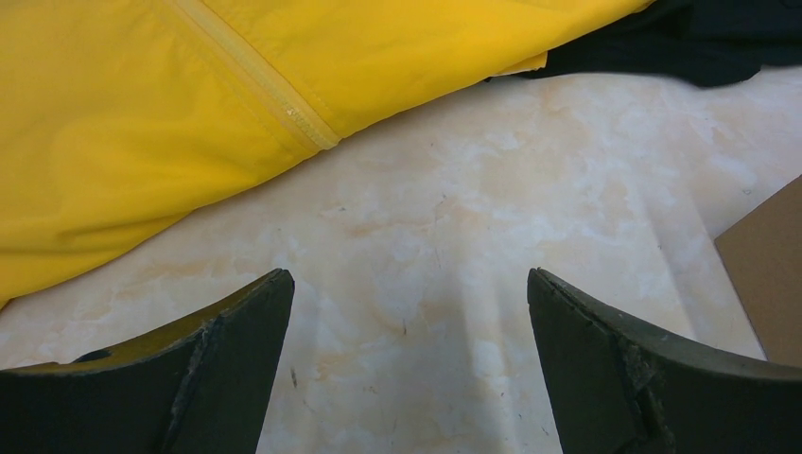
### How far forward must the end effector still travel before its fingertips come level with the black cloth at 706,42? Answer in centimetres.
18.3 cm

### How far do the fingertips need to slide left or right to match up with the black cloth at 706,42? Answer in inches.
Right: 7.7 in

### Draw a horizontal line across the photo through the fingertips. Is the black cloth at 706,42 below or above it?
Above

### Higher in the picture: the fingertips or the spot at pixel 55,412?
The fingertips

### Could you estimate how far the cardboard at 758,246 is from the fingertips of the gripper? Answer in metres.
0.160 m

